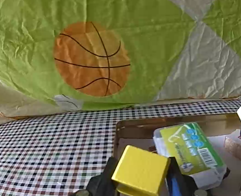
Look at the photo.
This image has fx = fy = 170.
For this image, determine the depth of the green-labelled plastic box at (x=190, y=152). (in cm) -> around 13 centimeters
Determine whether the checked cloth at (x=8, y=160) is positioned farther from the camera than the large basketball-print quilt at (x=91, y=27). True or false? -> false
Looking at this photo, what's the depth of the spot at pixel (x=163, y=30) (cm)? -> around 33 centimeters
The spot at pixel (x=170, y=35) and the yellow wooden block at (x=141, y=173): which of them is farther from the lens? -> the spot at pixel (x=170, y=35)
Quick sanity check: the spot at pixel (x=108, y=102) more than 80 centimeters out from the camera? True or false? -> false
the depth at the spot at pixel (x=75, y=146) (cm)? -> around 28 centimeters
